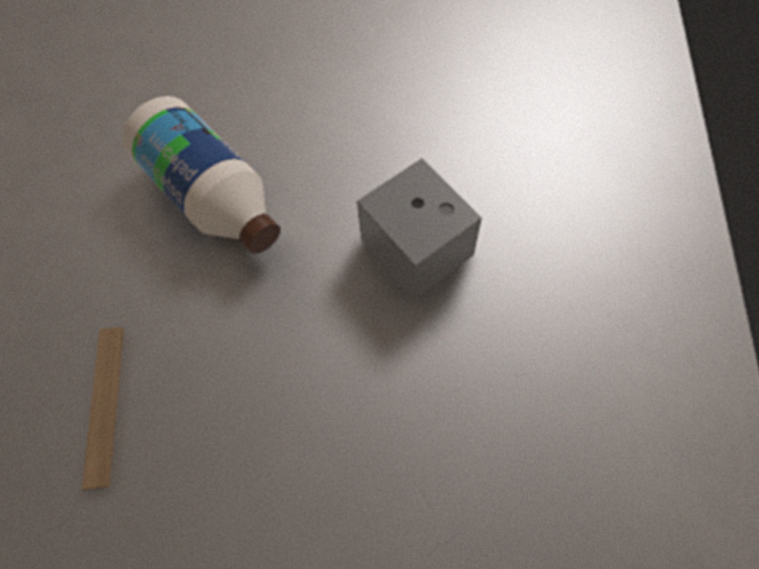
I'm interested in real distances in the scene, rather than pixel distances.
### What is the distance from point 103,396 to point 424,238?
258 millimeters

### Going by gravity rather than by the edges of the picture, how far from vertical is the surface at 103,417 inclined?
89°

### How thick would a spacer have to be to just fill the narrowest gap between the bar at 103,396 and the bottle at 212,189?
93 millimeters

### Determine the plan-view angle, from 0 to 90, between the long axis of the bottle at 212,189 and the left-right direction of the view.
47°

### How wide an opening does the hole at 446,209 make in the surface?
12 millimeters

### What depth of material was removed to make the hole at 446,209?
4 millimeters

